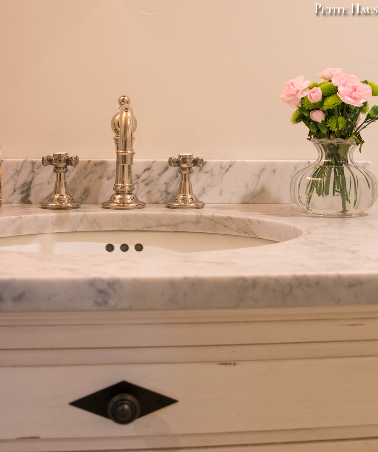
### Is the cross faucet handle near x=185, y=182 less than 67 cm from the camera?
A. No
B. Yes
A

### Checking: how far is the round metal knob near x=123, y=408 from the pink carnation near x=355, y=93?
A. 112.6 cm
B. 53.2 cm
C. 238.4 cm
B

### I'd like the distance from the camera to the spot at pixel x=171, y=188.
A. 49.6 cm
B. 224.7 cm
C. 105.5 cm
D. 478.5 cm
C

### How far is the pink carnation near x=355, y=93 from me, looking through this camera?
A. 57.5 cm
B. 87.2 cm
B

